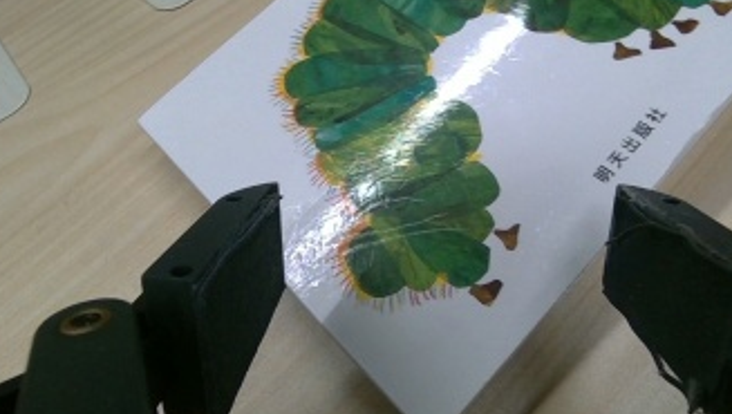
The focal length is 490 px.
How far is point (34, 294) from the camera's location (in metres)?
0.156

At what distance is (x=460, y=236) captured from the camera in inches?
4.96

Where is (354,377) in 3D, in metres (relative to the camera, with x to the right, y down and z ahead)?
(-0.003, 0.045, 0.130)

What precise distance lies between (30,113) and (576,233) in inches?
7.90

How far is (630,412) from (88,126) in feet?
0.652

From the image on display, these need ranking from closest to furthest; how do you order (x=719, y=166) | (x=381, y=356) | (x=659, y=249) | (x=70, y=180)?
(x=659, y=249), (x=381, y=356), (x=719, y=166), (x=70, y=180)

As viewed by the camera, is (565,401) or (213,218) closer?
(213,218)

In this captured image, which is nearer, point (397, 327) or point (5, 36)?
point (397, 327)

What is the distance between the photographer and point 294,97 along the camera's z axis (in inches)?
6.00

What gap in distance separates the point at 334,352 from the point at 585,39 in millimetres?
117

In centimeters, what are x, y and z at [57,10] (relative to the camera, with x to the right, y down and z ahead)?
(-13.7, -8.8, 22.4)

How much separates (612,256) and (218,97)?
0.410 feet

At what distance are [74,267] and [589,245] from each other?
0.495ft

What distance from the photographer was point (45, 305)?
0.154m

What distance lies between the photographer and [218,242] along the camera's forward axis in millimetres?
77

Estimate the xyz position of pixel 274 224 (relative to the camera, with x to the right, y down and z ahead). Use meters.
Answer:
(-0.017, 0.003, 0.095)

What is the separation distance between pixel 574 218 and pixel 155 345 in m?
0.092

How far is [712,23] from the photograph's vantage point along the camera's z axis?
0.134m

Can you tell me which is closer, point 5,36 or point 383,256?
point 383,256

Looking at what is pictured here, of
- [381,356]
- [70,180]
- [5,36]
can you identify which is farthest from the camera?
[5,36]

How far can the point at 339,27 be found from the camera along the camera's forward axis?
0.517ft

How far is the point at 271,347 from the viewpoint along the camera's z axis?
13.7cm

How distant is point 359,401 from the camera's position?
0.127 metres
